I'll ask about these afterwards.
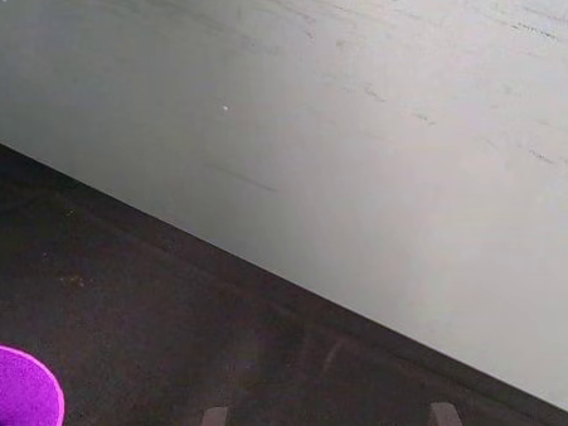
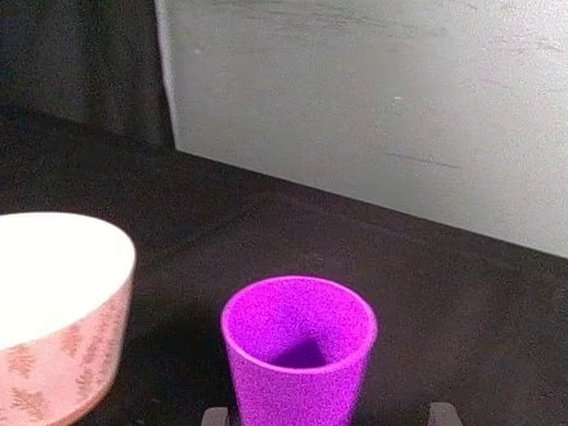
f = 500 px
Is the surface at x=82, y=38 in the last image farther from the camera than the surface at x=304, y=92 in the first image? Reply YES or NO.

YES

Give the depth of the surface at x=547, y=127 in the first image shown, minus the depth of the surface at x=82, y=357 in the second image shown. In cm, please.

36.7

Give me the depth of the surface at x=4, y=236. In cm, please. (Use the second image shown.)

29.5

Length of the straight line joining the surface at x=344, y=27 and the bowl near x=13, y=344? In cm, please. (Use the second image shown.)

69.3

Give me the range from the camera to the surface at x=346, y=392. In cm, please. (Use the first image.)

32.8

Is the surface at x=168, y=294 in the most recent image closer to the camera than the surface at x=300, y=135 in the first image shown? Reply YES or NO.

YES

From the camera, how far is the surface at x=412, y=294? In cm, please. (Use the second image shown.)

36.4

